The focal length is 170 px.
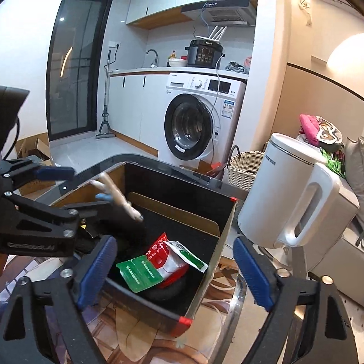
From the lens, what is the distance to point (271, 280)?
6.5 centimetres

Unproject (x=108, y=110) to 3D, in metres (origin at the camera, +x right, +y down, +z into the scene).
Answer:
(-0.988, -0.994, 2.041)

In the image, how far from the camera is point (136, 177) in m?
0.354

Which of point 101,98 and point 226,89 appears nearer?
point 226,89

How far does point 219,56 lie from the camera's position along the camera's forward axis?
1.064 metres

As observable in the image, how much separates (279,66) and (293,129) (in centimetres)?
55.2

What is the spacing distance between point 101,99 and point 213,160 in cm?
176.6

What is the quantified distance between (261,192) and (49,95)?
2.285 metres

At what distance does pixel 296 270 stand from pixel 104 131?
245.0 centimetres

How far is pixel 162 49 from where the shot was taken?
5.685 feet

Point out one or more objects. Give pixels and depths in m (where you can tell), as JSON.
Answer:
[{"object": "kettle", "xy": [290, 202], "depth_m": 0.276}, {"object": "worktop", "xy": [122, 158]}, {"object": "open box", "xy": [223, 238]}, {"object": "packets", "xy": [164, 262], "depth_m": 0.219}]

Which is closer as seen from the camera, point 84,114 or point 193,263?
point 193,263

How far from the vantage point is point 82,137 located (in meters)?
1.988

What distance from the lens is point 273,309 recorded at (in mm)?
48

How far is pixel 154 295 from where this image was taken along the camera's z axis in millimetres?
192

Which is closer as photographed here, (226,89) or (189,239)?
(189,239)

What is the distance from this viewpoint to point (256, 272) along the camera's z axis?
0.076 metres

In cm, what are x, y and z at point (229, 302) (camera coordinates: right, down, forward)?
(7.9, 19.1, 22.0)
